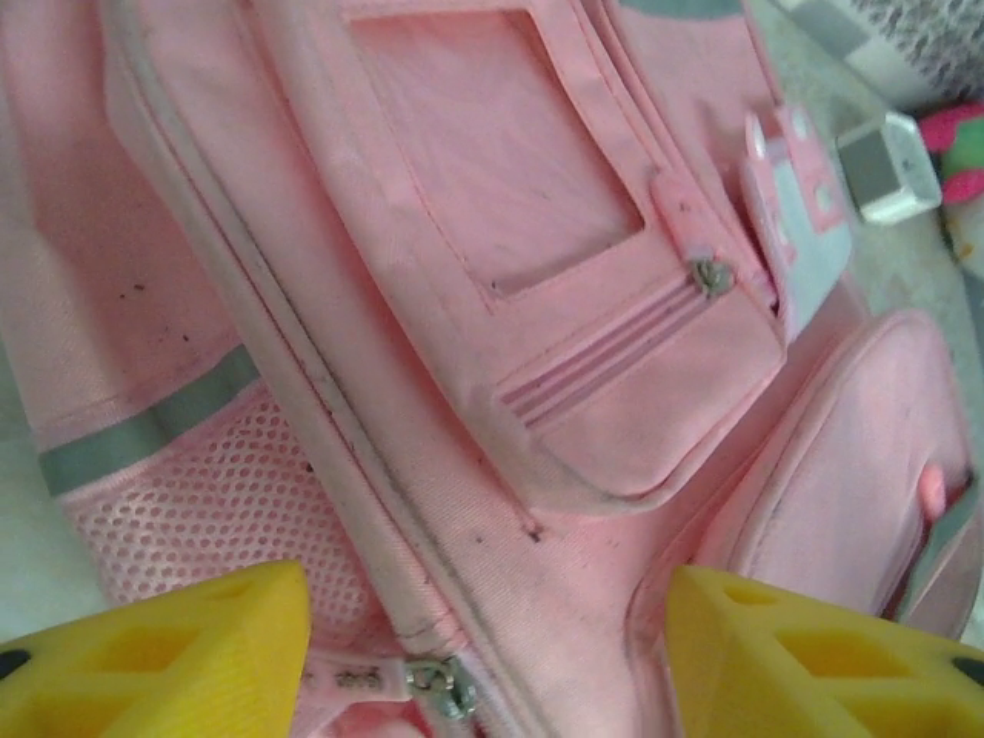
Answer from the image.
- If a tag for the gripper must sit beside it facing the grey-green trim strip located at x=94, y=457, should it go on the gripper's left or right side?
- Left.
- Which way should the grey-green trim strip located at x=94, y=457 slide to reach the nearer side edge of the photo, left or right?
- Left.
